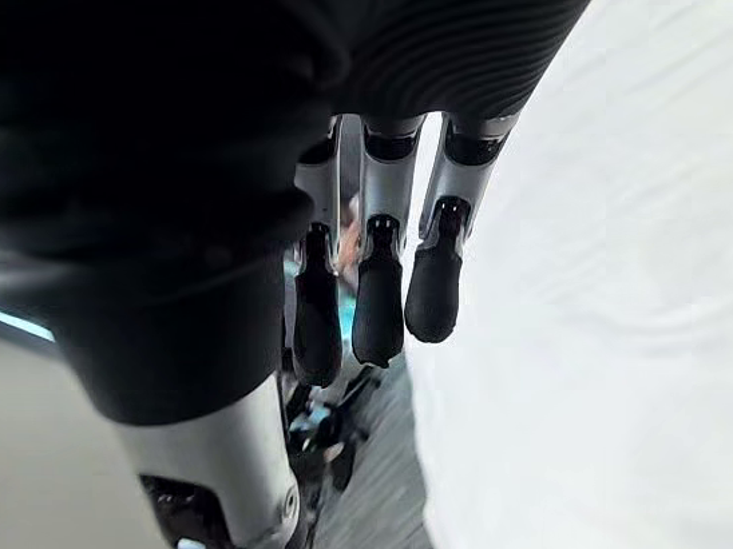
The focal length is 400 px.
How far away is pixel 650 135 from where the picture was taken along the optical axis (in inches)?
13.18

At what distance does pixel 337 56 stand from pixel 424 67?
2.1 cm

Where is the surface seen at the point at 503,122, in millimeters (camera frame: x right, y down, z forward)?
(32, -36, 101)

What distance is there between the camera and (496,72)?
0.269 feet

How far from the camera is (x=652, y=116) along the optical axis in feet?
1.127

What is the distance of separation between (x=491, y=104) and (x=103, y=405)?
92 mm

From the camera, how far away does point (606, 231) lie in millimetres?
332

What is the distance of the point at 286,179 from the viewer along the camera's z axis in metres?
0.061

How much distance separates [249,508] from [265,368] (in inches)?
0.88

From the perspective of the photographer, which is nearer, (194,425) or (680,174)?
(194,425)

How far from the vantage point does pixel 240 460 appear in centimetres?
6.3

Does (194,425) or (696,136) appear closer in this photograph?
(194,425)

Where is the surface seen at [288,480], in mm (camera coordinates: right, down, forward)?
(-14, 37, 70)

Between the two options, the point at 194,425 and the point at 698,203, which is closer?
the point at 194,425

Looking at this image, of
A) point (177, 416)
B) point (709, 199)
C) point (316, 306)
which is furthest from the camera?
point (709, 199)

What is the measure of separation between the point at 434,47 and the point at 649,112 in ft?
1.182

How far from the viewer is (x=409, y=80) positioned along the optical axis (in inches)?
3.18

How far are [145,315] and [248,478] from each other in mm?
31

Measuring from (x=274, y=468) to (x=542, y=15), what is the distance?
89 millimetres

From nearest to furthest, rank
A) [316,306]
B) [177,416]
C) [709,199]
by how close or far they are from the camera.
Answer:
1. [177,416]
2. [316,306]
3. [709,199]

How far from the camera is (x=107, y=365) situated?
53 millimetres

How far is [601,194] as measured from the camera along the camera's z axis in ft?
1.175

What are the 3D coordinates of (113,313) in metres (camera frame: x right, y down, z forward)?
(-0.032, 0.005, 0.049)
